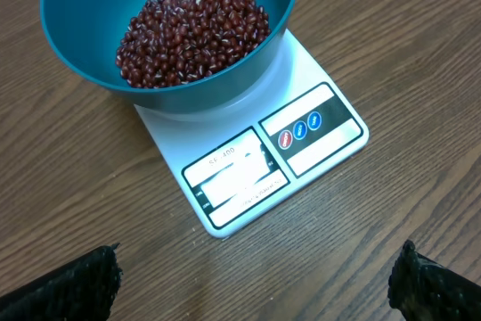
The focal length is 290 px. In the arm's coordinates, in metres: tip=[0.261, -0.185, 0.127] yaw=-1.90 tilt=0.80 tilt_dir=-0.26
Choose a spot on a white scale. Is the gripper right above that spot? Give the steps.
White scale: at (248, 150)
Where the gripper would land: (271, 264)
Gap right in the image ≈ -0.018 m
Gap up in the image ≈ 0.087 m
Image right, in the arm's axes = (cos(yaw), sin(yaw)) = (cos(-1.90), sin(-1.90)) = (-0.323, -0.946)
Image up, in the arm's axes = (-sin(yaw), cos(yaw)) = (0.946, -0.323)
Move = gap right * image right + gap up * image up = -0.018 * (-0.323, -0.946) + 0.087 * (0.946, -0.323) = (0.088, -0.011) m
Goal = tip + move = (0.261, -0.185) + (0.088, -0.011) = (0.349, -0.196) m
Length of the move = sqrt(0.088^2 + (-0.011)^2) = 0.089 m
Lined up (within 0.02 m)? 0.089 >= 0.02, so no
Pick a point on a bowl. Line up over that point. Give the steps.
Bowl: at (84, 23)
Where the gripper would land: (271, 264)
Gap right in the image ≈ -0.136 m
Gap up in the image ≈ 0.166 m
Image right, in the arm's axes = (cos(yaw), sin(yaw)) = (cos(-1.90), sin(-1.90)) = (-0.323, -0.946)
Image up, in the arm's axes = (-sin(yaw), cos(yaw)) = (0.946, -0.323)
Move = gap right * image right + gap up * image up = -0.136 * (-0.323, -0.946) + 0.166 * (0.946, -0.323) = (0.201, 0.075) m
Goal = tip + move = (0.261, -0.185) + (0.201, 0.075) = (0.462, -0.110) m
Length of the move = sqrt(0.201^2 + 0.075^2) = 0.215 m
Already lined up (within 0.02 m)? 0.215 >= 0.02, so no
